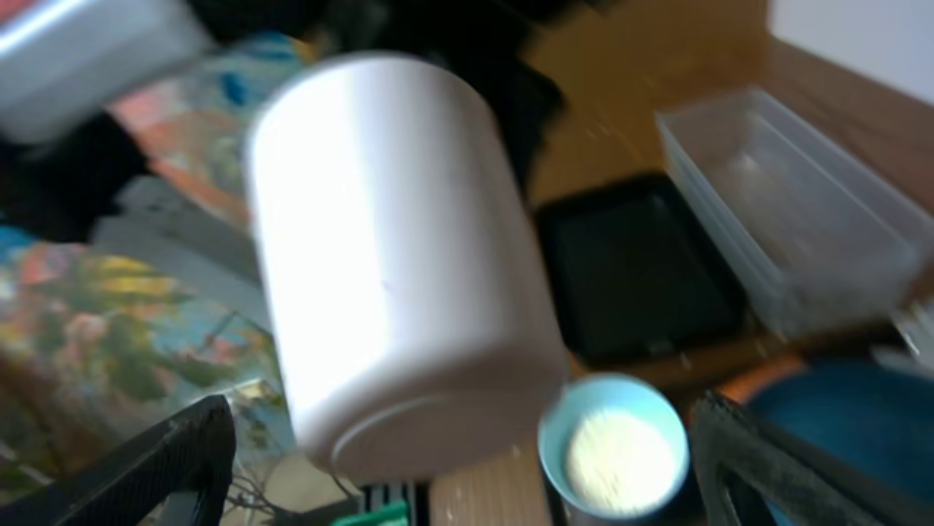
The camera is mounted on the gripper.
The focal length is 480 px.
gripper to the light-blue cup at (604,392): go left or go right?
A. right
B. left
A
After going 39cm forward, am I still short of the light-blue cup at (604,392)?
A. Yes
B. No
B
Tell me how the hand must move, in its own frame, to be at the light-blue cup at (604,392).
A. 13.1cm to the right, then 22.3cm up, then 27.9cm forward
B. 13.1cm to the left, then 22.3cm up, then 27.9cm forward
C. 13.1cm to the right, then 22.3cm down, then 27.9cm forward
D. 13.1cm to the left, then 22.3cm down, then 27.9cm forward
C
